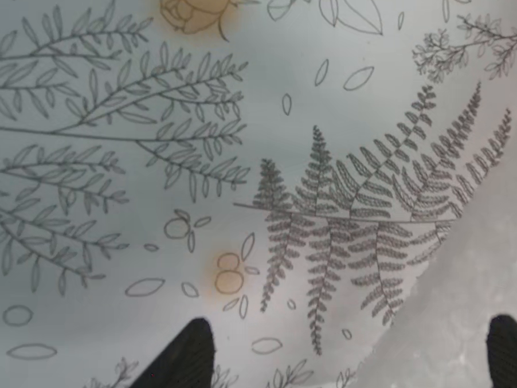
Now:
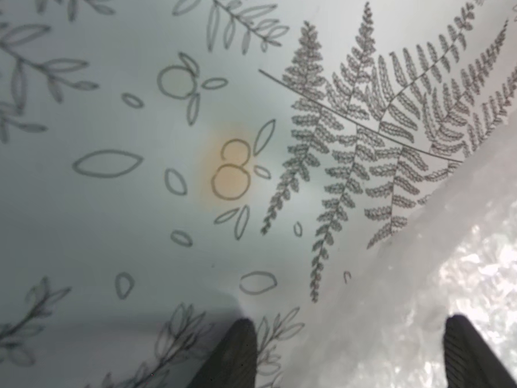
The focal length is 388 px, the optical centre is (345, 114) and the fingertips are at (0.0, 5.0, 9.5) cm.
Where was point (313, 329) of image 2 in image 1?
[322, 374]
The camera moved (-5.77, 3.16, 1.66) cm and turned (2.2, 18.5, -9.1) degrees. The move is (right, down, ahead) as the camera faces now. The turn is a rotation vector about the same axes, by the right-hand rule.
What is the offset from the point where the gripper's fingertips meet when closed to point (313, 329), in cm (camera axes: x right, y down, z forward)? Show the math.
In image 1: (322, 374)
Lens distortion: small
Corrected for the turn = (322, 374) rotated by (-2.2, -18.5, 9.1) degrees = (137, 404)
Shift in x = 137 − 313 = -176 px
Pixels from centre = 137 − 345 = -208 px
Depth = (focal length × move right − pixels from centre × move ahead) / shift = (388 × (-5.77) − (-208) × 1.66) / (-176) = (-2238.76 − (-345.28)) / (-176) = -1893.48 / (-176) = 10.8 cm
Right of the camera ≈ -0.9 cm
Down from the camera ≈ 5.6 cm
Offset = (right, down, depth) − fingertips = (-0.9, 5.6, 10.8) − (0.0, 5.0, 9.5) = (-0.9, 0.6, 1.3) cm
Between the fingers? maybe
